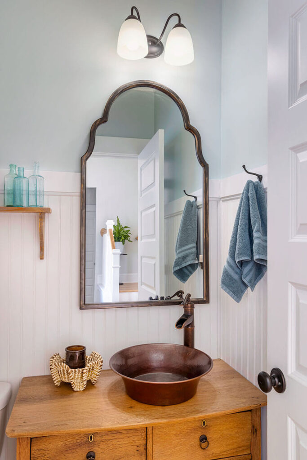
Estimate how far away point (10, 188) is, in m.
1.453
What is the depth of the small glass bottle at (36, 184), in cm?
150.4
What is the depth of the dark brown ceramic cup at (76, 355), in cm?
139.7
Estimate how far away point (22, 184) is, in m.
1.465
